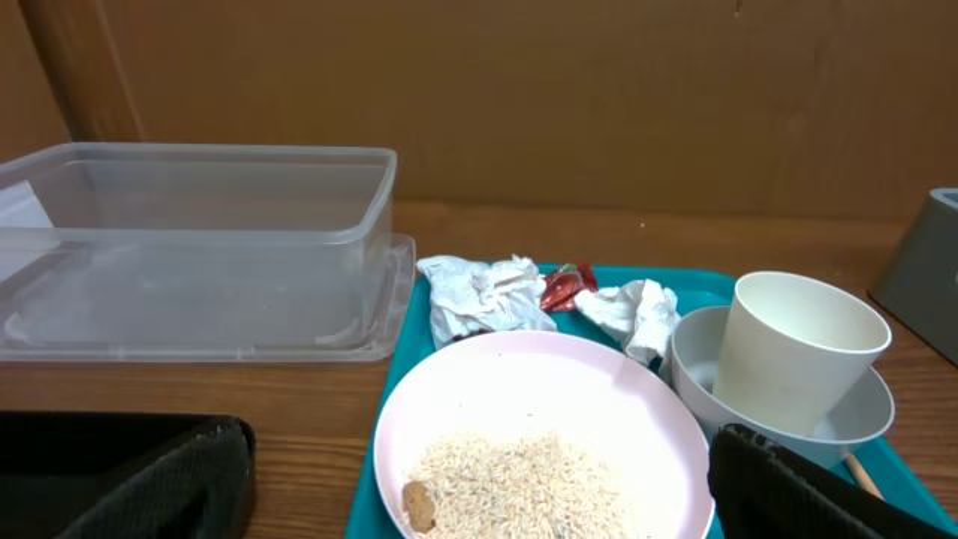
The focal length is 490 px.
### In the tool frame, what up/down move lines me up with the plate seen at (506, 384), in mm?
134 down

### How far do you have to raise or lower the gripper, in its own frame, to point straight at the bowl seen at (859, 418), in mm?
115 down

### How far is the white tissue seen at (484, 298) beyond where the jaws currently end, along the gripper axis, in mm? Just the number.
255

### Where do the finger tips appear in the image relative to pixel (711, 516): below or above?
above

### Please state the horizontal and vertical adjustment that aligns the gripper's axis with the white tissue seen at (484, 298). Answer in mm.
3 to the right; 111 down

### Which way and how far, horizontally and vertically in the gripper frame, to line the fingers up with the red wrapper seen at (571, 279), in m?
0.076 to the right; 0.115 down

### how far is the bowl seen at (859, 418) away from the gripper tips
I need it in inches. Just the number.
10.6

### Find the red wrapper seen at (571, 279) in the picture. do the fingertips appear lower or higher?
lower

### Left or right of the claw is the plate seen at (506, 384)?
right

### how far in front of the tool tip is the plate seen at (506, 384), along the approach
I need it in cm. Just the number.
18.2

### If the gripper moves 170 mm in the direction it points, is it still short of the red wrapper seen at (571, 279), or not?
yes

